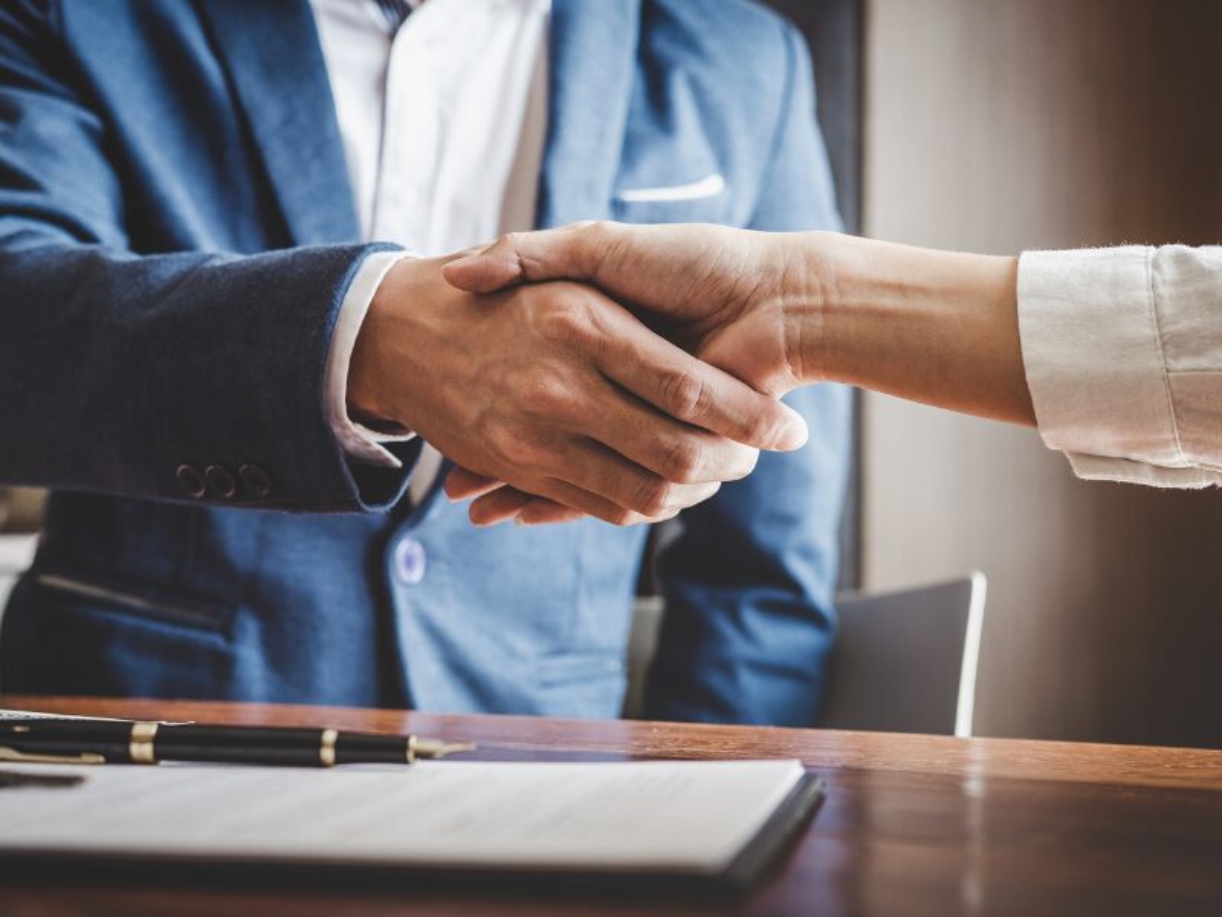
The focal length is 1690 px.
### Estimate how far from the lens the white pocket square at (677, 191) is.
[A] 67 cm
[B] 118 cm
B

